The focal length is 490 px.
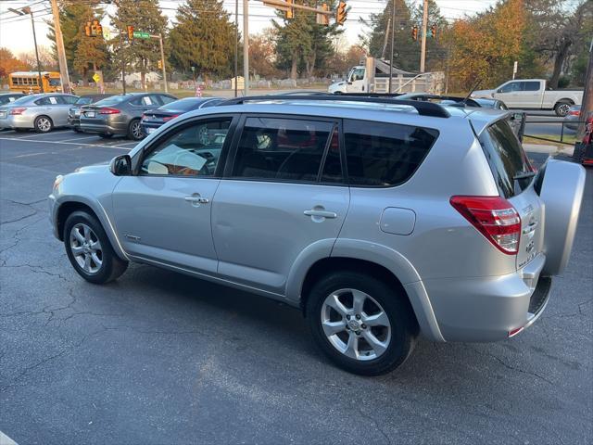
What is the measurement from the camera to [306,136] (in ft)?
10.9

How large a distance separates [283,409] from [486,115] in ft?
7.45

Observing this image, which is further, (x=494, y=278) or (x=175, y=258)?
(x=175, y=258)

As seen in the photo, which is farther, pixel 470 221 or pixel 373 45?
pixel 373 45

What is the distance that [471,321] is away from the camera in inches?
110

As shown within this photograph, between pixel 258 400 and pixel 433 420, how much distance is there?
1031 millimetres

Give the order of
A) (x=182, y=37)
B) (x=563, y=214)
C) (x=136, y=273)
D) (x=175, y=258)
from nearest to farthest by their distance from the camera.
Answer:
(x=563, y=214) → (x=175, y=258) → (x=136, y=273) → (x=182, y=37)

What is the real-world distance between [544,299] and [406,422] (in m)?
1.26

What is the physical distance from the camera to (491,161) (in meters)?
2.86

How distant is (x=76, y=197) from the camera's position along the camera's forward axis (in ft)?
14.8

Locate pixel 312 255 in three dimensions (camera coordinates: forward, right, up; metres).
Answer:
(3.16, 0.10, -0.21)

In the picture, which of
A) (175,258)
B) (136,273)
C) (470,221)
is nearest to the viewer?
(470,221)

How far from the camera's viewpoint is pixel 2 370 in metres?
3.29

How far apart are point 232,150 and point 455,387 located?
2244mm

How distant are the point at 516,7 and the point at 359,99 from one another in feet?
128

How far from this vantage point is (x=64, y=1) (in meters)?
38.5

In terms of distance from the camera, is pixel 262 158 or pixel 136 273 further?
pixel 136 273

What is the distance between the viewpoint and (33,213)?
24.7ft

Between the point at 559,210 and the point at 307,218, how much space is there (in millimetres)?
1677

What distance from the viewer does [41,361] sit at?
11.2 ft

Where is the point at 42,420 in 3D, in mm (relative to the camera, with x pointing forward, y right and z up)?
(2787, -1448, -1126)

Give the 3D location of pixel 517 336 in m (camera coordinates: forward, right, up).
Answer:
(3.80, 1.72, -0.88)

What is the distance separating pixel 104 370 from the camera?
328cm
